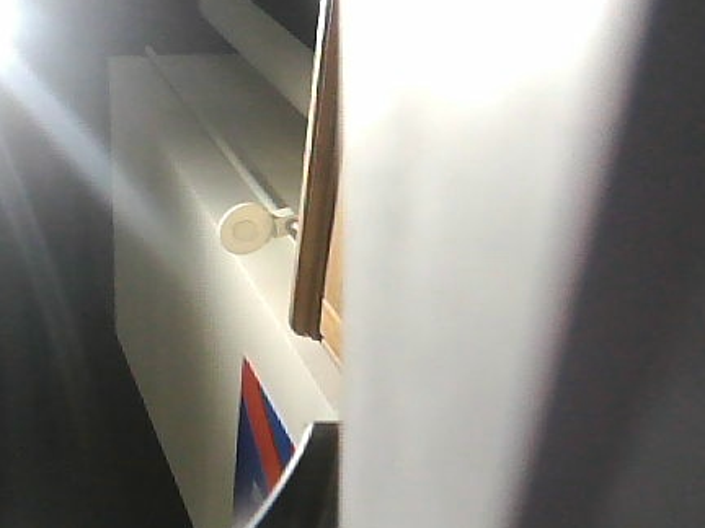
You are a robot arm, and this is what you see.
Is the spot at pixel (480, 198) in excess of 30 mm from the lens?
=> Yes
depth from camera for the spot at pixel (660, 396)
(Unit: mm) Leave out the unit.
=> 45
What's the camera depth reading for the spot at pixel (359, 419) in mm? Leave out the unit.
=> 63
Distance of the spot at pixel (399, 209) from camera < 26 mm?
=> No
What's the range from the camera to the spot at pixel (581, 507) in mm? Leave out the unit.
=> 47
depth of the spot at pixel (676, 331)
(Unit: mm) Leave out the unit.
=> 44
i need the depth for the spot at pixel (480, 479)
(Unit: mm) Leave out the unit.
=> 49
